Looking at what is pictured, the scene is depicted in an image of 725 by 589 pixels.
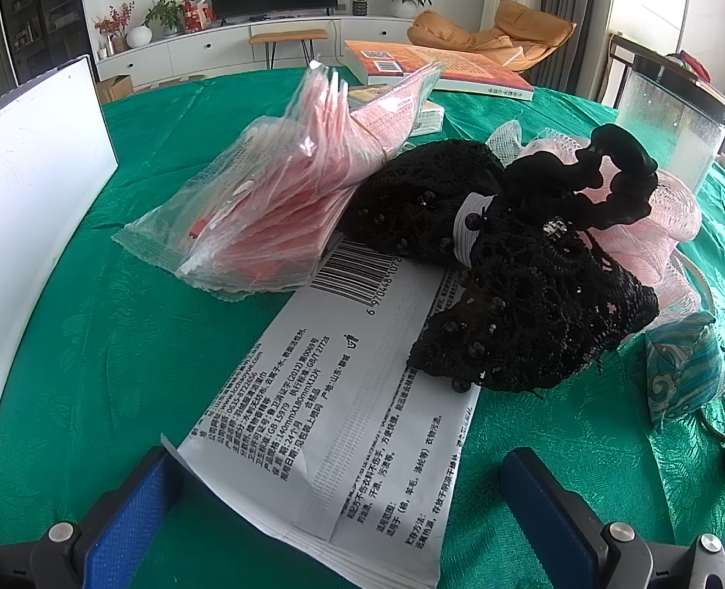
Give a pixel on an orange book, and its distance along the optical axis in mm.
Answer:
(450, 62), 390 mm

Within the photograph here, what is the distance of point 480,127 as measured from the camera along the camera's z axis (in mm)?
296

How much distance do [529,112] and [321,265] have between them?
35.3 centimetres

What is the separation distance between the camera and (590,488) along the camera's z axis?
0.100 m

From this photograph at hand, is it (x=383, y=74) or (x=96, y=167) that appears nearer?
(x=96, y=167)

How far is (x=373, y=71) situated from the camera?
34.2 cm

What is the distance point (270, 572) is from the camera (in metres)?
0.081

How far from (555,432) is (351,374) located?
0.077 metres

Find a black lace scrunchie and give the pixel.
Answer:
(517, 288)

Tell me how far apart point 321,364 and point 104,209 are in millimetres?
195

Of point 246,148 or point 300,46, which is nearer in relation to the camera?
point 246,148

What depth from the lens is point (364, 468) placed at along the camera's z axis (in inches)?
3.50

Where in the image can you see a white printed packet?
[334,429]

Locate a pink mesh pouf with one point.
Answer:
[664, 209]

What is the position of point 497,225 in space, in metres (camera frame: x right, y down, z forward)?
(0.040, -0.021, 0.106)

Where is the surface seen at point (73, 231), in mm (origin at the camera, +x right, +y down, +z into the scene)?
(-179, -47, 183)

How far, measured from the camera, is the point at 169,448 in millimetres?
92

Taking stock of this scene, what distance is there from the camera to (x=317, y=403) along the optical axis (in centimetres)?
10.0

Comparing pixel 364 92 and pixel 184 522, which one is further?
pixel 364 92

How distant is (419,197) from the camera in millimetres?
129

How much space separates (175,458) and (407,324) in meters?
0.083
